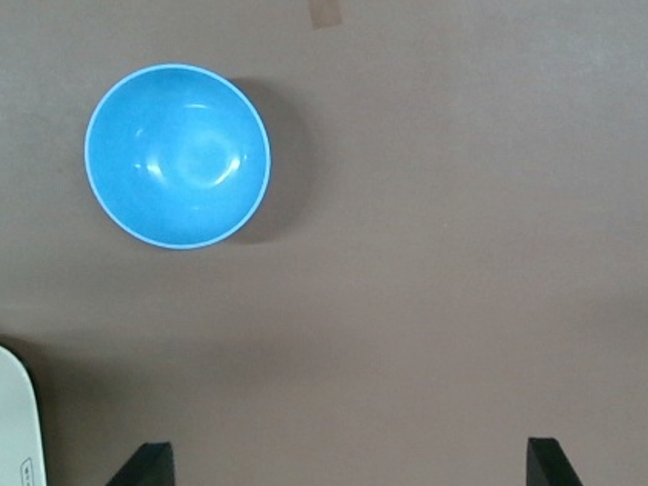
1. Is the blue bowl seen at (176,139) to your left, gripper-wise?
Yes.
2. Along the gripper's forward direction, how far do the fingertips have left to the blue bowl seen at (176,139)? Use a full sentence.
The gripper's remaining advance to be level with the blue bowl seen at (176,139) is 31.9 centimetres.
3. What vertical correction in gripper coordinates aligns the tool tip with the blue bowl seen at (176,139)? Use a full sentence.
The up/down offset of the blue bowl seen at (176,139) from the tool axis, in the gripper's own frame, is 10.4 centimetres up.
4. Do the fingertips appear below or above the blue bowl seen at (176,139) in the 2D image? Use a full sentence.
In the 2D image, the fingertips are below the blue bowl seen at (176,139).
